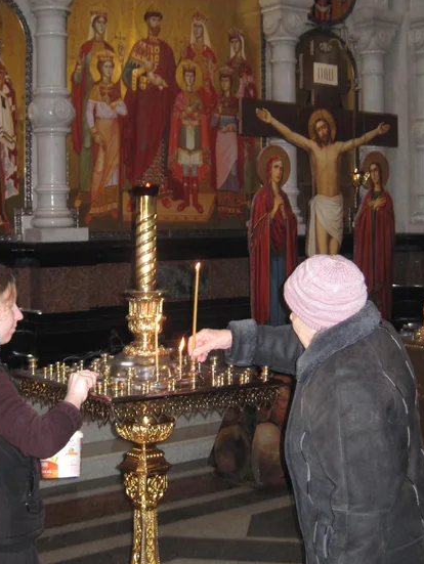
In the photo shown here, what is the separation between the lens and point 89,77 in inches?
292

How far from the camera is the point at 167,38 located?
7863 mm

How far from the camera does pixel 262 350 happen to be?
285 centimetres

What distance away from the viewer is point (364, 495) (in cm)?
204

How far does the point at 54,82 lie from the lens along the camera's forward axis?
6978mm

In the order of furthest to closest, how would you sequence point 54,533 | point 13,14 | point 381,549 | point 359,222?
1. point 359,222
2. point 13,14
3. point 54,533
4. point 381,549

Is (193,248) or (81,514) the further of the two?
(193,248)

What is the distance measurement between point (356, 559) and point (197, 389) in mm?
853

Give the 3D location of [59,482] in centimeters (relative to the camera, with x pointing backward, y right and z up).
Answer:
(-571, -94, -123)

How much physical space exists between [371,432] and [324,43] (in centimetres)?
753

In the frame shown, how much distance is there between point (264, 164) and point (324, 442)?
527 centimetres

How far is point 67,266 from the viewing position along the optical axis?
6953 millimetres

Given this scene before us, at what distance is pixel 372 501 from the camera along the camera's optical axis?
205 cm

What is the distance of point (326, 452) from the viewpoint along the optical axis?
2067 mm

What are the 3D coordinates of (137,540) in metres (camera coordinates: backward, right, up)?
(-2.98, -0.24, -0.83)

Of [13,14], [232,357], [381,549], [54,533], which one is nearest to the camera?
[381,549]

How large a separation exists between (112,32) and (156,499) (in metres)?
5.40

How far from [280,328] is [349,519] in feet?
3.08

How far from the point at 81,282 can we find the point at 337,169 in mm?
2608

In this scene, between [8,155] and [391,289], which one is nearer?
[8,155]

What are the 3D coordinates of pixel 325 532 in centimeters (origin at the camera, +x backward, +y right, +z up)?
(-210, 25, -56)

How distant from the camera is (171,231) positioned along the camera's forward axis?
7.94m

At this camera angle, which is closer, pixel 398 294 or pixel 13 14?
pixel 13 14
